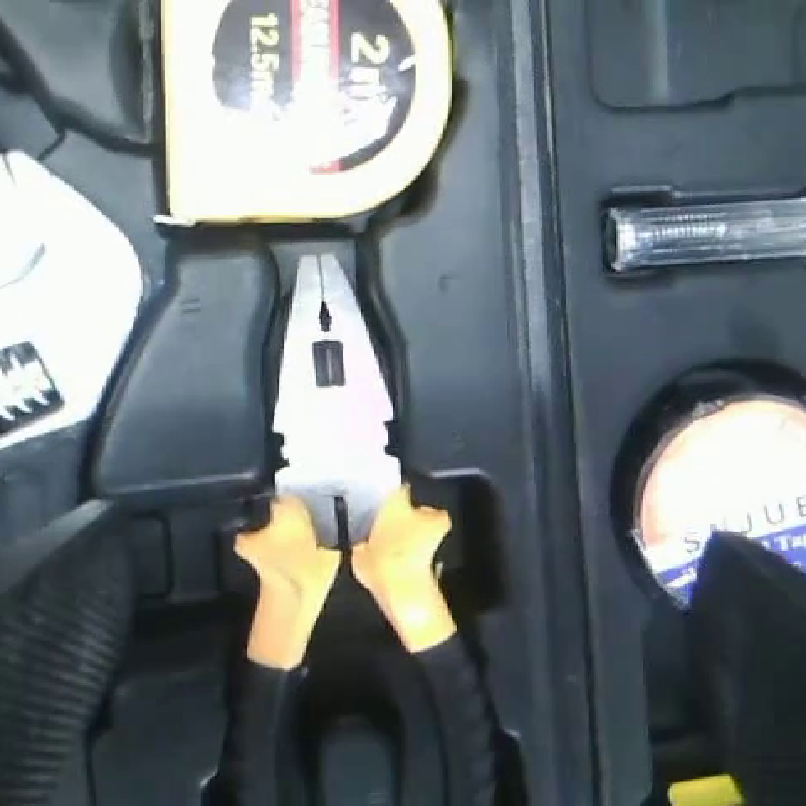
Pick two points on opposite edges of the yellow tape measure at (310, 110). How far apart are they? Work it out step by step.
Physical size ≈ 5.7 cm
Opposite edges: (165, 110), (449, 110)
Size in pixels = 449 − 165 = 284 px
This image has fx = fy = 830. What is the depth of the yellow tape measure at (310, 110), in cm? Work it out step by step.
Depth = focal length × physical size / size in pixels = 830 × 5.7 / 284 = 16.7 cm
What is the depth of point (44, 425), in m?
0.17
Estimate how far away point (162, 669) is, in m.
0.18
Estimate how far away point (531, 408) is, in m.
0.18
